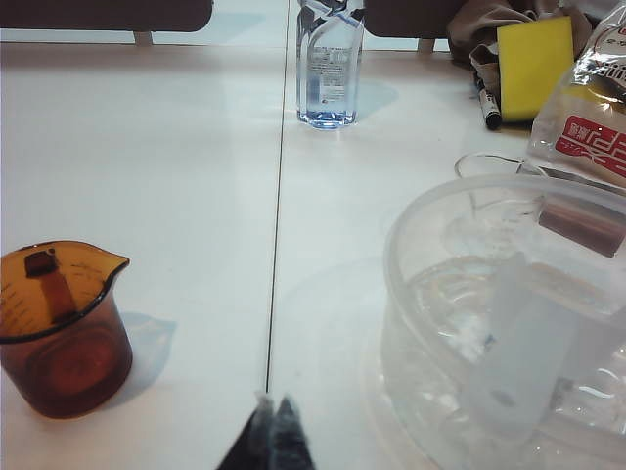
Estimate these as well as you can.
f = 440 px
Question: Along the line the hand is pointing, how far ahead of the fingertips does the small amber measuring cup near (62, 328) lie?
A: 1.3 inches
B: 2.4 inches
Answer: B

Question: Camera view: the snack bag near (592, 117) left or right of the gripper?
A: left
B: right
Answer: B

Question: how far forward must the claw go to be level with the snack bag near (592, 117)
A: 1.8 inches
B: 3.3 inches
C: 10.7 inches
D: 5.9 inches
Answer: C

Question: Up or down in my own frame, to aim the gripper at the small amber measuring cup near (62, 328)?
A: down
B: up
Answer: A

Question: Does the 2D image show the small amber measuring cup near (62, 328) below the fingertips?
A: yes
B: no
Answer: B

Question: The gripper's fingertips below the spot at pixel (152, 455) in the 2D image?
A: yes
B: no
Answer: B

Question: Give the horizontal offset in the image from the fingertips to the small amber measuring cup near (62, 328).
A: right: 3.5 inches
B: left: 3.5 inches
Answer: B

